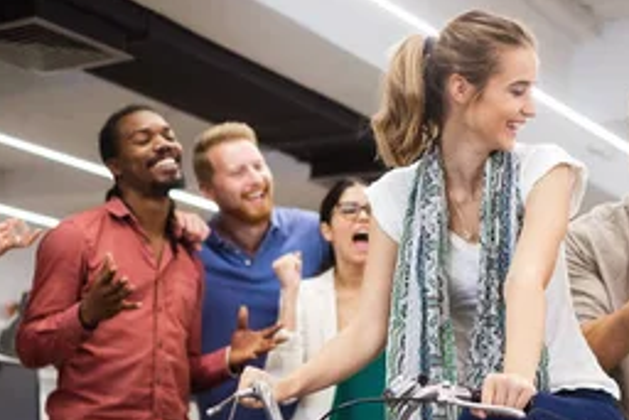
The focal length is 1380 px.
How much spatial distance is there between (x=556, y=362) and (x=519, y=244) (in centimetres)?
22

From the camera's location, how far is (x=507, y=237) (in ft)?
6.45

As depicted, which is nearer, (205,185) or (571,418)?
(571,418)

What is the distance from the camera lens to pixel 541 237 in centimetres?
188

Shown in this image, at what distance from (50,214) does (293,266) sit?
4.08 m

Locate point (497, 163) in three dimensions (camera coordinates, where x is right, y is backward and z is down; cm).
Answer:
(27, -202, -7)

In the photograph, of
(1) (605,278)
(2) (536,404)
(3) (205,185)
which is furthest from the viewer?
(3) (205,185)

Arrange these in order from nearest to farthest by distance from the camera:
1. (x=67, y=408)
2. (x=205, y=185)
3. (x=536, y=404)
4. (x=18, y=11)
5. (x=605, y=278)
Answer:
(x=536, y=404) → (x=605, y=278) → (x=67, y=408) → (x=205, y=185) → (x=18, y=11)

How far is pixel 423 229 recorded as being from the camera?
6.53 ft

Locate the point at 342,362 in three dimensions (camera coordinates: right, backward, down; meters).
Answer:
(0.04, -2.07, 0.23)

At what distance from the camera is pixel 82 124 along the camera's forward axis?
256 inches

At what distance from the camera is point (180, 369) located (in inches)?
127

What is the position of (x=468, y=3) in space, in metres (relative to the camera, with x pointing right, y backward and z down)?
(0.80, -7.26, -1.08)

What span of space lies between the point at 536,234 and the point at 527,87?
0.28m

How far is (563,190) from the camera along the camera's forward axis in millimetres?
1955

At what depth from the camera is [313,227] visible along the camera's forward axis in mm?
3838

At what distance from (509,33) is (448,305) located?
423 millimetres

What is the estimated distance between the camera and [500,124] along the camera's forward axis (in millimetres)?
2030

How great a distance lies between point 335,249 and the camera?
144 inches

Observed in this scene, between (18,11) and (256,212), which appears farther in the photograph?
(18,11)

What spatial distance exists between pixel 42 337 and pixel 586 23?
18.9 feet

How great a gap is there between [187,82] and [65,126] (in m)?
0.61
